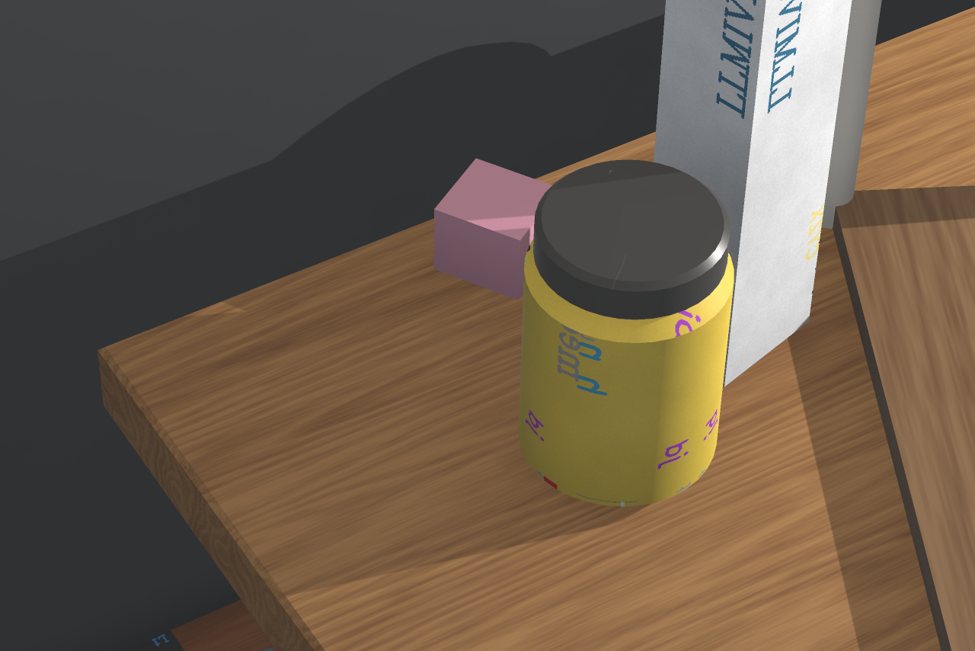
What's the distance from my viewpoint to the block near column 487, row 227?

Depth: 91.0 cm.

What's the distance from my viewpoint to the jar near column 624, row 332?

Depth: 80.2 cm.

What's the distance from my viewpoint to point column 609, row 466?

Depth: 83.9 cm.

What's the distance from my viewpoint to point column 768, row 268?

Depth: 87.7 cm.

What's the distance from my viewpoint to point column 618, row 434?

Depth: 82.9 cm.

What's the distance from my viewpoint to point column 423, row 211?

Depth: 149.8 cm.

